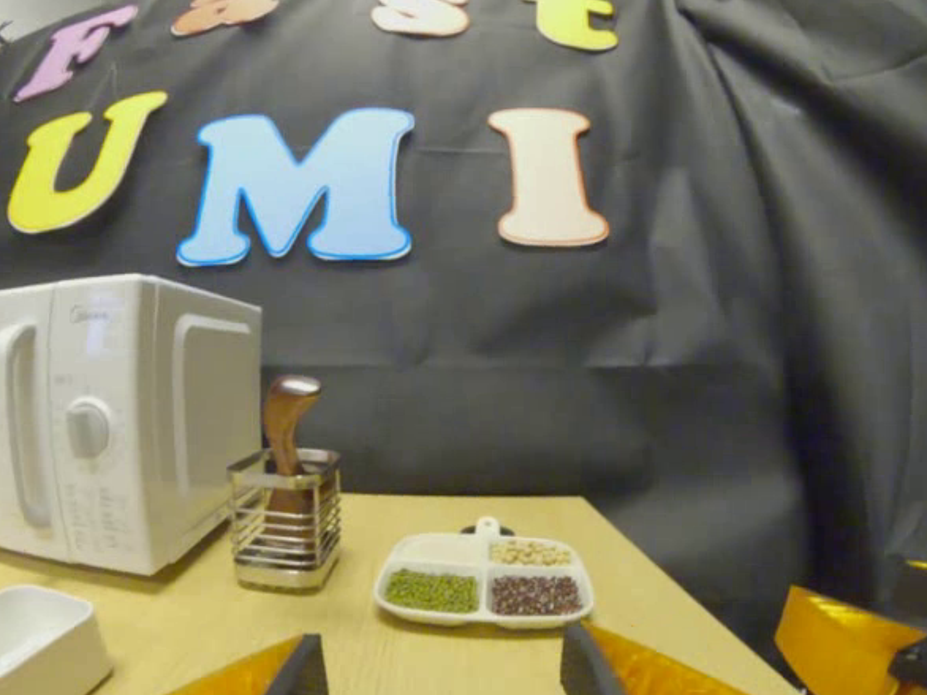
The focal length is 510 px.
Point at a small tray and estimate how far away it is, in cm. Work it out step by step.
Location: (424, 551)
Edge pixels: (382, 567), (588, 576)
Apparent size = sqrt((588 - 382)^2 + (576 - 567)^2) = 206 px
Real size: about 17.4 cm
Distance from the camera = focal length * real size / apparent size = 510 * 17.4 / 206 = 43.1 cm
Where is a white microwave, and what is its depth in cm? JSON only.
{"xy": [59, 398], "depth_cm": 31.5}
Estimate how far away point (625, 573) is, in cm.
43.0
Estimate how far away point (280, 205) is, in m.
0.696
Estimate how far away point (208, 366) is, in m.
0.457
